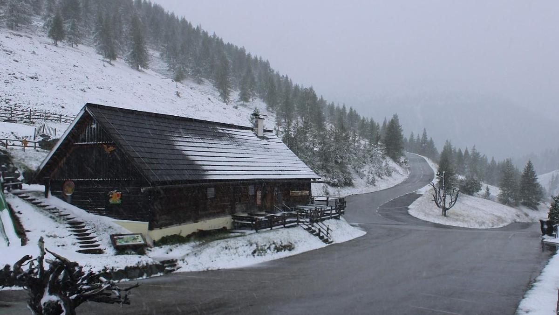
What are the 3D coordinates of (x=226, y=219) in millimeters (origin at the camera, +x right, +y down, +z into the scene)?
(-3153, 3635, 21141)

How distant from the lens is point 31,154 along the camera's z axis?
2605 cm

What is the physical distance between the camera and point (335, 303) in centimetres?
1117

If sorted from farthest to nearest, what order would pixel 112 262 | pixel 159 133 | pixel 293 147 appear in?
pixel 293 147 → pixel 159 133 → pixel 112 262

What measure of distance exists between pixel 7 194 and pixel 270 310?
622 inches

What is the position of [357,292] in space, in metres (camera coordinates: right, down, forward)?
(2.70, 4.63, 12.30)

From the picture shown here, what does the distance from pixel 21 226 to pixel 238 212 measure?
1094cm

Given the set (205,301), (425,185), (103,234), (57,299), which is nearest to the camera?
(57,299)

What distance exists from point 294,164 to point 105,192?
14.2 m

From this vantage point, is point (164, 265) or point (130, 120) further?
point (130, 120)

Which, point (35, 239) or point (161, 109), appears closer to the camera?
point (35, 239)

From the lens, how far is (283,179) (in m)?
25.5

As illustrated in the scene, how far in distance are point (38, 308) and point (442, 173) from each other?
5759 centimetres

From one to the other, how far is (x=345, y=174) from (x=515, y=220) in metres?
28.4

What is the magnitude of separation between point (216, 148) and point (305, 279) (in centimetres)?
1092

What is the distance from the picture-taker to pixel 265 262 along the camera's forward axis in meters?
17.1

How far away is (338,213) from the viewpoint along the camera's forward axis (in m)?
27.4

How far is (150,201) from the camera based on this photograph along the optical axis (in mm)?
16922

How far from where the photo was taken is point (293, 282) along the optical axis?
538 inches

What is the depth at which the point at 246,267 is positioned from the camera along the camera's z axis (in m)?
16.1

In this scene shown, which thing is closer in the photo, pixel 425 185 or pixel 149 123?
pixel 149 123

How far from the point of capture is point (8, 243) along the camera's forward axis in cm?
1349

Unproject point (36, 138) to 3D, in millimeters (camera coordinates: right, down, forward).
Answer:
(-21259, -1671, 31297)
